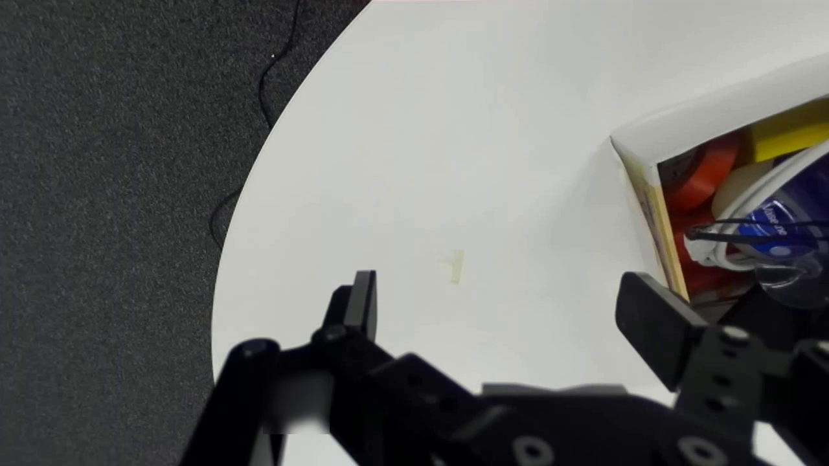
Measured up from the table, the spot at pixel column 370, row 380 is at 31.0 centimetres.
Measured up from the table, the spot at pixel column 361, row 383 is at 30.9 centimetres.
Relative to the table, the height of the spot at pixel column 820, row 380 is 28.8 centimetres.
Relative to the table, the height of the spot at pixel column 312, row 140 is 0.0 centimetres.
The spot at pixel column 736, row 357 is 28.6 centimetres above the table.
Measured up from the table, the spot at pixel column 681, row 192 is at 6.2 centimetres.
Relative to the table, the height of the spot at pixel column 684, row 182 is 6.3 centimetres.
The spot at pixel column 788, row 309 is 8.9 centimetres above the table.
